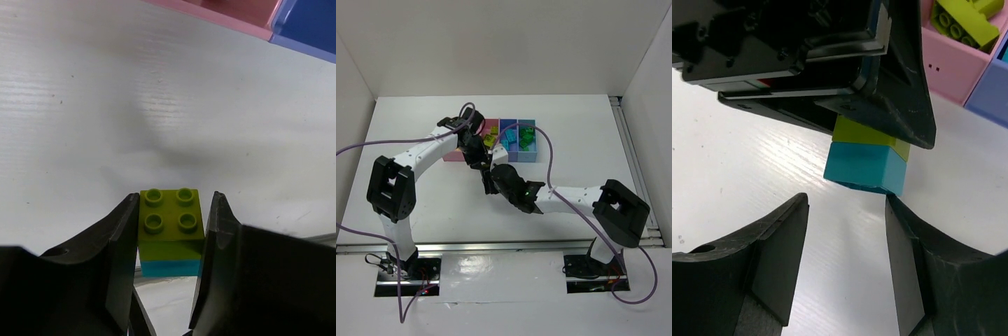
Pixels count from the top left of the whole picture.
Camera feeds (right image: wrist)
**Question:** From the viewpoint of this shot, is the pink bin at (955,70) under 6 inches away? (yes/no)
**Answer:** no

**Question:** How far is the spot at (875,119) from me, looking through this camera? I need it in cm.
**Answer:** approx. 9.7 centimetres

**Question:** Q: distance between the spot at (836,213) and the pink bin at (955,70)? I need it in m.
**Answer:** approx. 0.155 metres

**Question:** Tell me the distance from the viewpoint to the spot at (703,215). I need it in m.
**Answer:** approx. 0.273 metres

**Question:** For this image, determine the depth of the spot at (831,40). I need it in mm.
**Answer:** approx. 61 millimetres

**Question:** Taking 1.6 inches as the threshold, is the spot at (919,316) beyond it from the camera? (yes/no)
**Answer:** yes

